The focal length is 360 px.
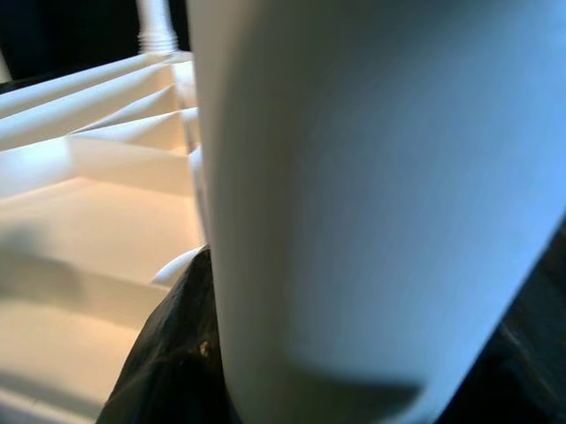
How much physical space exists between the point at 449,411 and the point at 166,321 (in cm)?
5.0

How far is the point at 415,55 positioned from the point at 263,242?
0.035 meters

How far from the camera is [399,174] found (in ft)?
0.165

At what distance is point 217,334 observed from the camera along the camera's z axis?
61mm

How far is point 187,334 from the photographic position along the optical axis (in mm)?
60

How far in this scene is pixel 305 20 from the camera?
4.5 cm

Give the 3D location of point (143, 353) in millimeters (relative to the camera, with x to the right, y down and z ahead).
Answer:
(-24, 25, 61)

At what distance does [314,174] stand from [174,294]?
0.038m

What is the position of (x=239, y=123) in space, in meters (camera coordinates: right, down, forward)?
(-0.006, -0.012, 0.053)

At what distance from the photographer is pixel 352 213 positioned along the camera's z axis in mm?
53

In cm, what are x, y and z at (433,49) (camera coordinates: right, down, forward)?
(1.9, -2.0, 4.4)

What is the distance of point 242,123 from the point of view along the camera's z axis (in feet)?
0.172

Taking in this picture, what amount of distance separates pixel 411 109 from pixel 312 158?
0.015 m

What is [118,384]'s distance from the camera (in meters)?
0.060

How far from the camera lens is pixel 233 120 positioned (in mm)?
53

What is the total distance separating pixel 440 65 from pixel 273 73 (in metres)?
0.022

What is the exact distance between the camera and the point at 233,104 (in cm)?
5.2

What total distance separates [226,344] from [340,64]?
0.047 metres
